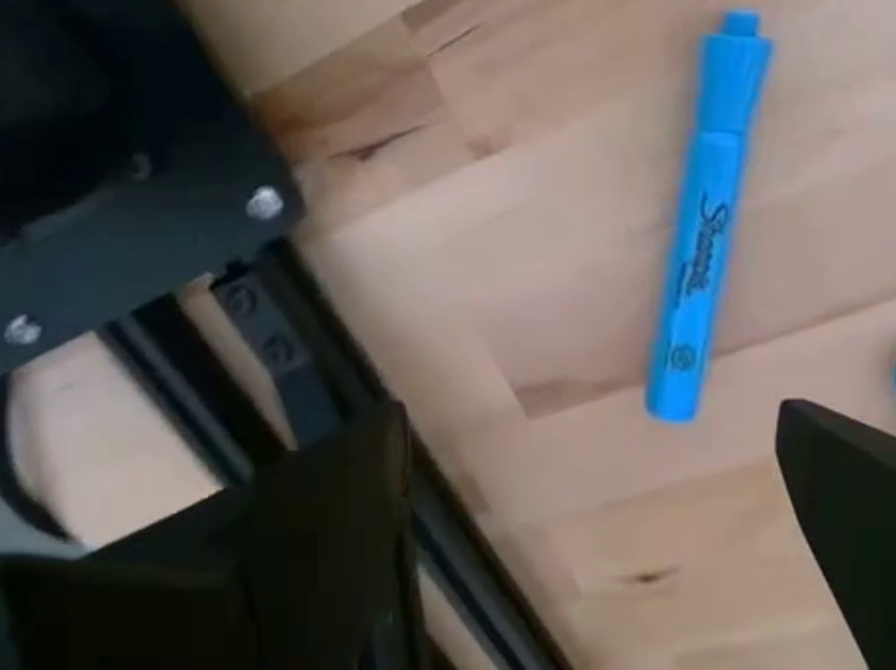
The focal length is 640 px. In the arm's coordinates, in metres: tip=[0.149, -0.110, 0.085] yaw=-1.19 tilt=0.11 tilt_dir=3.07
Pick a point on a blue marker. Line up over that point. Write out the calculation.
Blue marker: pixel (736, 49)
Spot straight below the gripper: (591, 239)
Error right in the image ≈ 0.036 m
Error up in the image ≈ 0.058 m
Image right, in the arm's axes = (cos(yaw), sin(yaw)) = (cos(-1.19), sin(-1.19)) = (0.372, -0.928)
Image up, in the arm's axes = (-sin(yaw), cos(yaw)) = (0.928, 0.372)
Move = error right × image right + error up × image up = 0.036 × (0.372, -0.928) + 0.058 × (0.928, 0.372) = (0.067, -0.012) m
Goal = tip + move = (0.149, -0.110) + (0.067, -0.012) = (0.216, -0.122) m
Distance to move = √(0.067² + (-0.012)²) = 0.068 m
Lined up already (within 0.02 m)? 0.068 ≥ 0.02, so no
